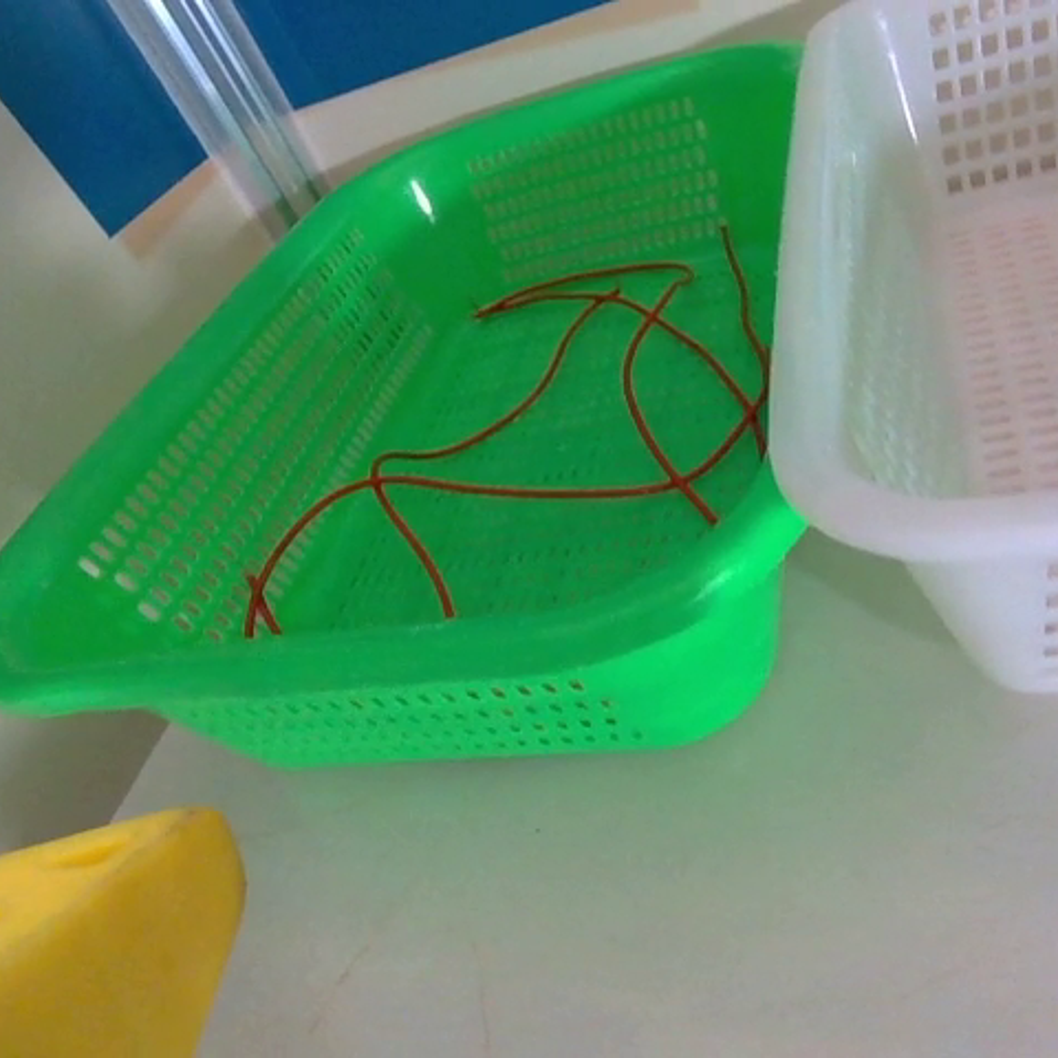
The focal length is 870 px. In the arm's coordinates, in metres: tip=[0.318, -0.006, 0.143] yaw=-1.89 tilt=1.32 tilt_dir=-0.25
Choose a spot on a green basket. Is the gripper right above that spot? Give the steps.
Green basket: pixel (618, 618)
Where the gripper would land: below the picture
Offset right in the picture ≈ -0.021 m
Offset up in the picture ≈ 0.072 m
Picture right, in the arm's axes = (cos(yaw), sin(yaw)) = (cos(-1.89), sin(-1.89)) = (-0.314, -0.949)
Picture up, in the arm's axes = (-sin(yaw), cos(yaw)) = (0.949, -0.314)
Move = offset right * picture right + offset up * picture up = -0.021 * (-0.314, -0.949) + 0.072 * (0.949, -0.314) = (0.075, -0.003) m
Target = tip + move = (0.318, -0.006) + (0.075, -0.003) = (0.393, -0.009) m
Length of the move = sqrt(0.075^2 + (-0.003)^2) = 0.075 m
Lined up (within 0.02 m)? 0.075 >= 0.02, so no
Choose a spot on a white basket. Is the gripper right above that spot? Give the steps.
White basket: pixel (990, 148)
Where the gripper would land: below the picture
Offset right in the picture ≈ 0.136 m
Offset up in the picture ≈ 0.372 m
Picture right, in the arm's axes = (cos(yaw), sin(yaw)) = (cos(-1.89), sin(-1.89)) = (-0.314, -0.949)
Picture up, in the arm's axes = (-sin(yaw), cos(yaw)) = (0.949, -0.314)
Move = offset right * picture right + offset up * picture up = 0.136 * (-0.314, -0.949) + 0.372 * (0.949, -0.314) = (0.310, -0.246) m
Target = tip + move = (0.318, -0.006) + (0.310, -0.246) = (0.628, -0.252) m
Length of the move = sqrt(0.310^2 + (-0.246)^2) = 0.396 m
Lined up (within 0.02 m)? 0.396 >= 0.02, so no
